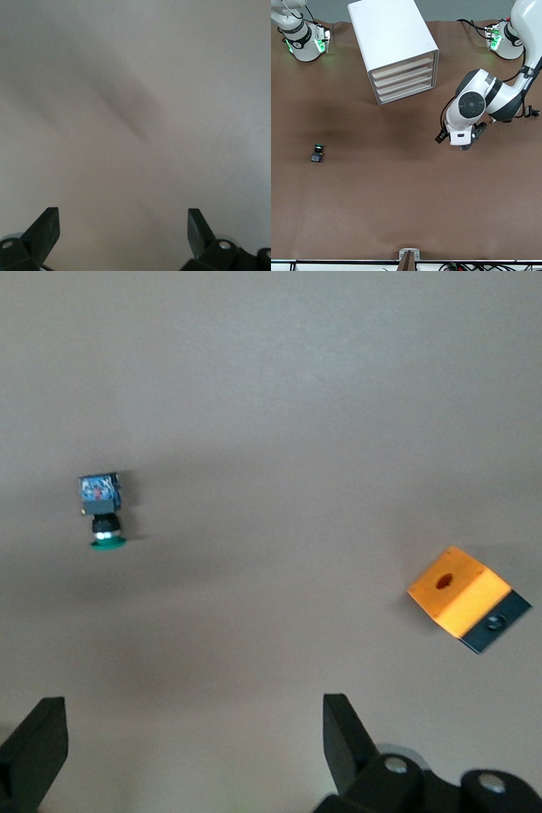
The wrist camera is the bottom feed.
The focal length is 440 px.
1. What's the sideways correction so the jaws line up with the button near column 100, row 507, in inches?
left 4.5 in
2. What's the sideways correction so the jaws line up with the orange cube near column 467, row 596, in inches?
right 9.8 in
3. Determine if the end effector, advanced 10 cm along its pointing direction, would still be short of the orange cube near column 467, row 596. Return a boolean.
true
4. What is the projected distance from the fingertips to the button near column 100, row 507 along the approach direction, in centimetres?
29.4 cm
